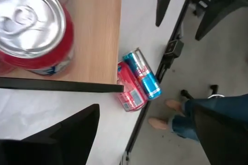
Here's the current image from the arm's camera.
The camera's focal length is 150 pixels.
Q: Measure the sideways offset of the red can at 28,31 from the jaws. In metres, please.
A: I'd say 0.082 metres to the left.
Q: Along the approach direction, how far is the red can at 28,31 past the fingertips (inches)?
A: About 0.5 inches.
